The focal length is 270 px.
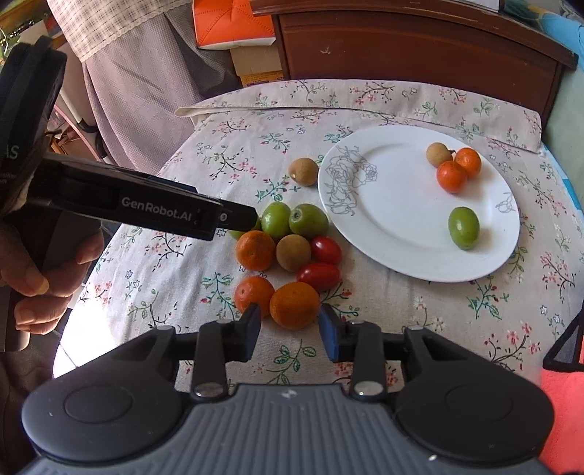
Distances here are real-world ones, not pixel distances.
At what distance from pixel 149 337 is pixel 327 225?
0.167 metres

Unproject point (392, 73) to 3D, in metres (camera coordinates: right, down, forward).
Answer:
(0.152, -0.250, 0.315)

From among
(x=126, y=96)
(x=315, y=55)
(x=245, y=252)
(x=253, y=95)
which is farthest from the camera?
(x=126, y=96)

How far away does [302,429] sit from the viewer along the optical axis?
4.5cm

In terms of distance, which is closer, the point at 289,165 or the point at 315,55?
the point at 289,165

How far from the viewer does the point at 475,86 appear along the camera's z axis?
0.913ft

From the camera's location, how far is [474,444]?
0.032 m

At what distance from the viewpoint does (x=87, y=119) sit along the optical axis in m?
0.519

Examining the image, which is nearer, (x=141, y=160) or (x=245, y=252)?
(x=245, y=252)

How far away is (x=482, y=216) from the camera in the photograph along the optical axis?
0.687 feet

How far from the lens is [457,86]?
0.955 ft

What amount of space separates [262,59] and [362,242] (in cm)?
47.1

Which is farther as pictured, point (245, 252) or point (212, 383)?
point (245, 252)

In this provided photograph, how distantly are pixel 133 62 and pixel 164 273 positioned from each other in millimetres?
483

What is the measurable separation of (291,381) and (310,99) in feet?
1.164

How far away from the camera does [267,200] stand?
266 mm

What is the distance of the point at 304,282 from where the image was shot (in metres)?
0.193

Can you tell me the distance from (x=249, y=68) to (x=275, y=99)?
8.03 inches

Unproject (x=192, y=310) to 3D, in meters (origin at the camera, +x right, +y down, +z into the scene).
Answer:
(-0.079, 0.053, 0.211)

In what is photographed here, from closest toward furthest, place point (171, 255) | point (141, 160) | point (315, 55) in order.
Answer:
point (171, 255) < point (315, 55) < point (141, 160)

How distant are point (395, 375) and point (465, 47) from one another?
40.5 cm

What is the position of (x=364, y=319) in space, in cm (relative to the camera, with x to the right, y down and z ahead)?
(5.4, 5.1, 18.2)

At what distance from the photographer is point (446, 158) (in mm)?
234
